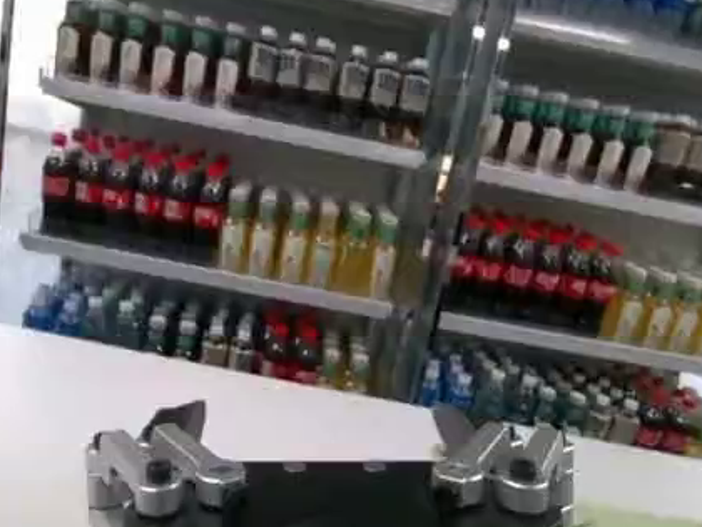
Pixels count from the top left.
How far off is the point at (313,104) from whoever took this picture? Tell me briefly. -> Measured from the camera, the point at (313,104) is 128.6 centimeters away.
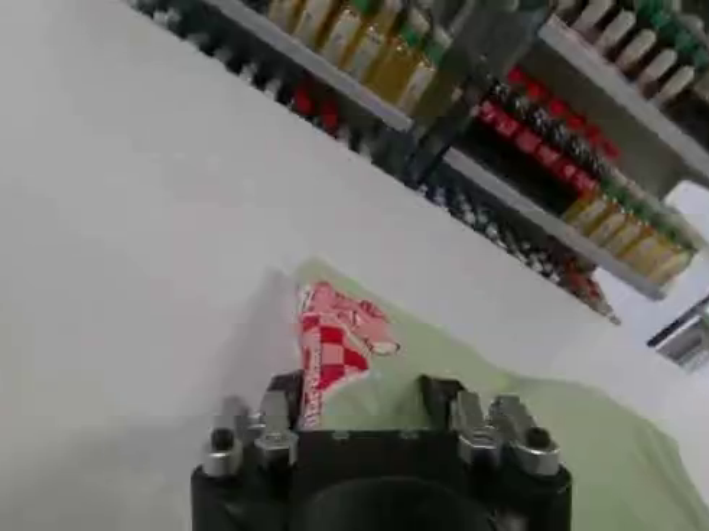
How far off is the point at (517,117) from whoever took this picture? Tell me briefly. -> Measured from the camera, the point at (517,117) is 123.2 centimeters away.
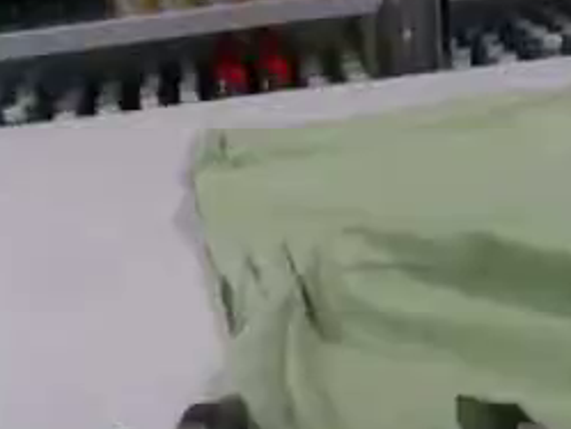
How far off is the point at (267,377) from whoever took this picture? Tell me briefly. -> Measured from the camera, the point at (267,377) is 25.9 centimeters away.
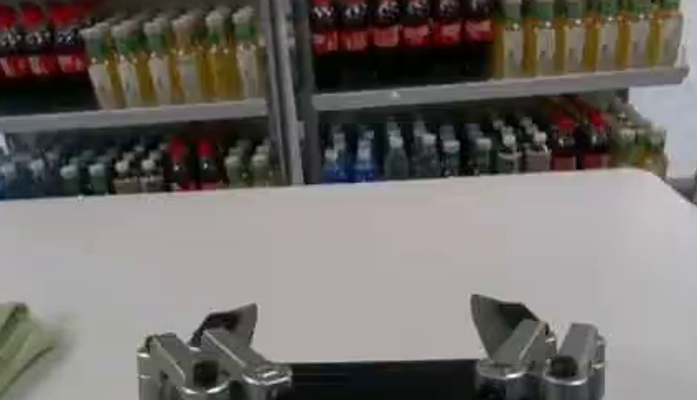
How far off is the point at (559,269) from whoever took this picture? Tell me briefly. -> Measured from the camera, the point at (559,269) is 43.5 centimeters away.
